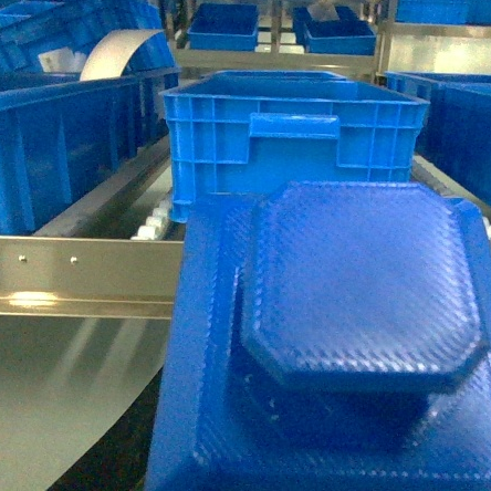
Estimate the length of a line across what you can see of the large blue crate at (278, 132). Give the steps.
Physical span ≈ 30.3 cm
Opposite edges: (172, 153), (426, 105)
Apparent span = √((426 - 172)² + (153 - 105)²) = 258 px
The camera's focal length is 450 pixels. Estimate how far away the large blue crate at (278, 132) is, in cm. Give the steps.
Distance = focal length × physical span / apparent span = 450 × 30.3 / 258 = 52.8 cm
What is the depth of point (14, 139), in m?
0.473
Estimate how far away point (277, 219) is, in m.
0.068
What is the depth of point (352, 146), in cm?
53.1
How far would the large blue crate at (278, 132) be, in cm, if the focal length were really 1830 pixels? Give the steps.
Distance = focal length × physical span / apparent span = 1830 × 30.3 / 258 = 214.9 cm
